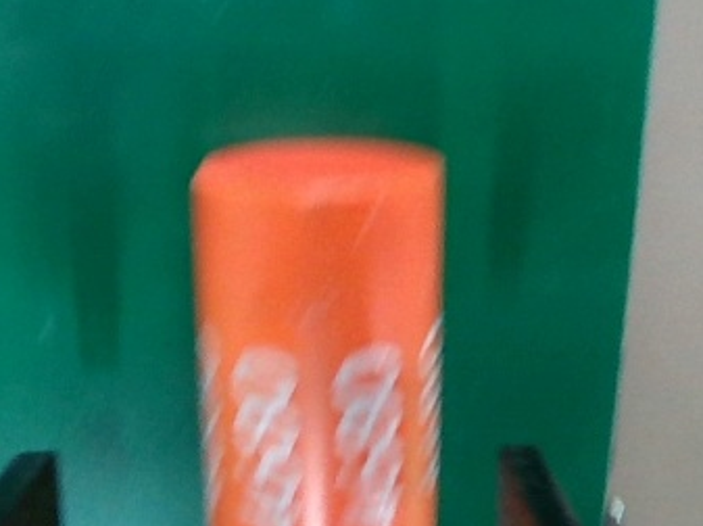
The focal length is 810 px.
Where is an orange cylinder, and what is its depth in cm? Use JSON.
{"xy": [316, 230], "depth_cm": 12.9}
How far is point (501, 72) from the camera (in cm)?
16.9
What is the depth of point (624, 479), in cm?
27.7
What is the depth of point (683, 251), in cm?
26.4
